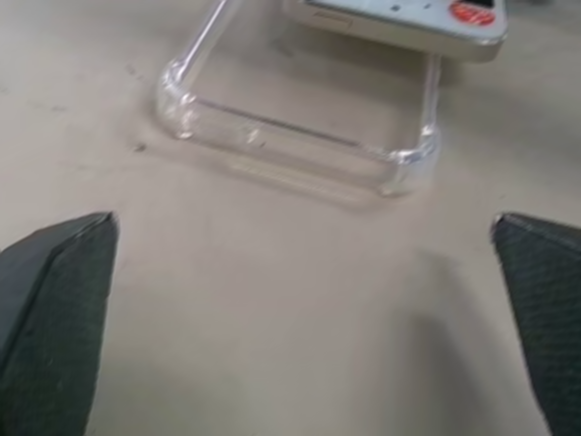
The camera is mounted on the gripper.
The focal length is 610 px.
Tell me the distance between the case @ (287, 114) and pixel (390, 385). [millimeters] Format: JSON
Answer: {"estimate_mm": 67}
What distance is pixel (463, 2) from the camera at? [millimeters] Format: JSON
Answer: {"estimate_mm": 155}
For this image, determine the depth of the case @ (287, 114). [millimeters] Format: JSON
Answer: {"estimate_mm": 141}
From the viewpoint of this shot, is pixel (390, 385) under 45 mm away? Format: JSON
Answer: {"estimate": false}
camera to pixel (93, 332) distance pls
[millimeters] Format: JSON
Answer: {"estimate_mm": 89}
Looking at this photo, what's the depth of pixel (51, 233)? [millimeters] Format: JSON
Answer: {"estimate_mm": 84}
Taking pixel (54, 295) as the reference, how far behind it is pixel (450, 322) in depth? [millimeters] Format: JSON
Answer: {"estimate_mm": 39}
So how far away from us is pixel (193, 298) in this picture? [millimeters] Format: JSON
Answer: {"estimate_mm": 106}
